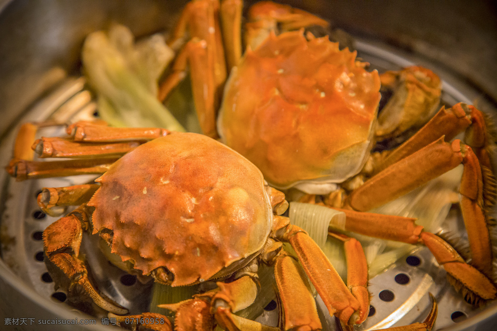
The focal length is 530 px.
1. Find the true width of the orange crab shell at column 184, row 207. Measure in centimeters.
Roughly 6.3 centimetres.
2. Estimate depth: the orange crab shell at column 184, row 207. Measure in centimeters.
Roughly 18.2 centimetres.
